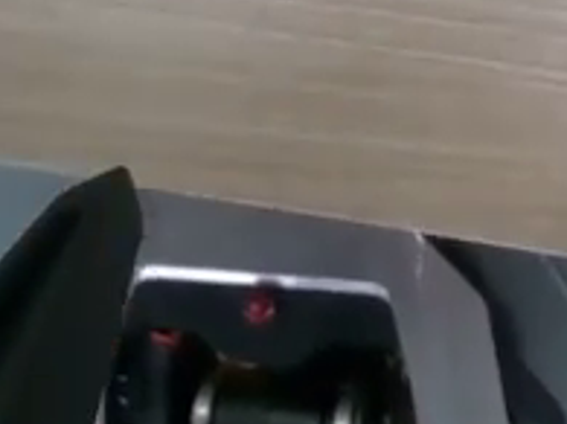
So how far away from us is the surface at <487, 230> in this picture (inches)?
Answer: 13.8in
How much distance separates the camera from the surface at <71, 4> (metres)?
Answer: 0.405m
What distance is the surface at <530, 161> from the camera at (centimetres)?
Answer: 34.5cm
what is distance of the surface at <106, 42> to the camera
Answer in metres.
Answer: 0.400m
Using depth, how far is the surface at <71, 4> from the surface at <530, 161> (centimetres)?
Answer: 19.6cm
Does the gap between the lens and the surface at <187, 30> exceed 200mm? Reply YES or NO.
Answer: YES
